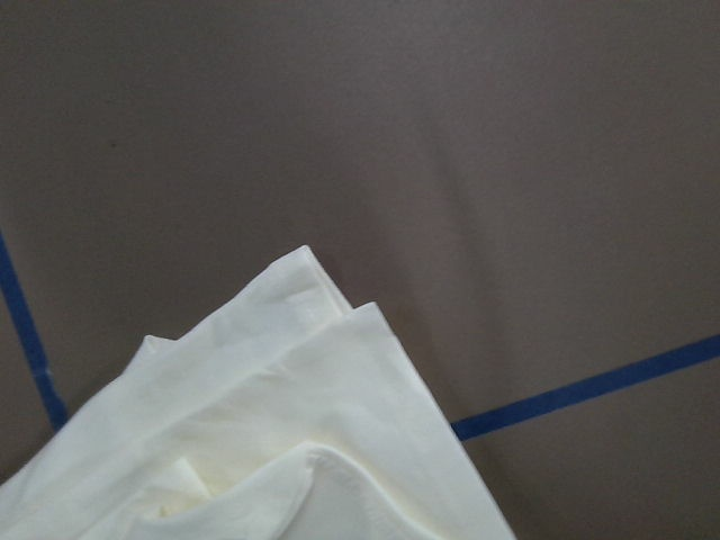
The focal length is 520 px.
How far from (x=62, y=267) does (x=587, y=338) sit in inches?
10.09

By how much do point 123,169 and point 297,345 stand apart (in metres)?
0.121

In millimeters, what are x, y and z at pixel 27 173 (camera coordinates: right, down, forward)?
(-165, -47, 257)

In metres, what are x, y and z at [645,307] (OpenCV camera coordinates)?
(0.132, 0.018, 0.242)

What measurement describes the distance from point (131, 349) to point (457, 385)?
160 mm

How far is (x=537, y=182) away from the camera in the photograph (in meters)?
0.243

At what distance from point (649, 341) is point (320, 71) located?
20.0cm

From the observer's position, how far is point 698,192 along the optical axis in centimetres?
23.9

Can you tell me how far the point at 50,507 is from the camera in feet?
0.830

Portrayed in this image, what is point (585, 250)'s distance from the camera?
0.796 ft

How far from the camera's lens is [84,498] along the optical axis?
253 millimetres

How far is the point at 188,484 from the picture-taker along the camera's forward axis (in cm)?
25.1

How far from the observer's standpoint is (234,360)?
248 mm

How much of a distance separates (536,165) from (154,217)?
0.604ft

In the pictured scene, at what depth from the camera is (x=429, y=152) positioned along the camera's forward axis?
0.806ft

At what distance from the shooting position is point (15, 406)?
0.259m

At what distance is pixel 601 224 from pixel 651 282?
0.118 ft

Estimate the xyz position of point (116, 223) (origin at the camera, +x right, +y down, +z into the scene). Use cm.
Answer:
(-12.0, -2.2, 25.5)
